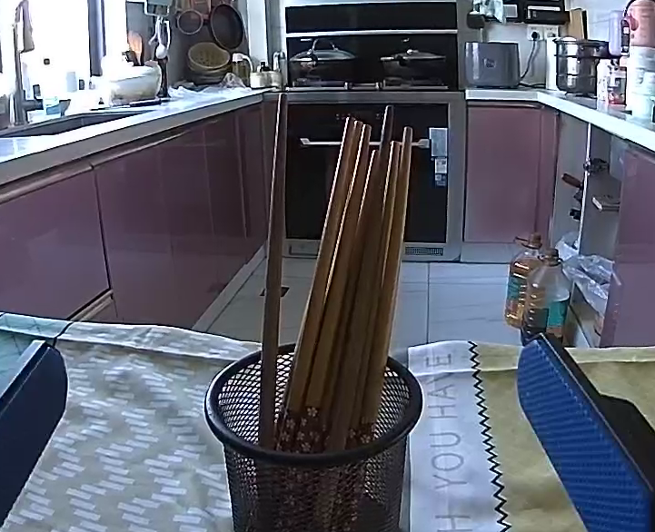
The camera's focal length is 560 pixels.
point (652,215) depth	1.08 m
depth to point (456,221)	2.39 m
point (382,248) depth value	0.26 m
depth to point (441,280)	2.31 m
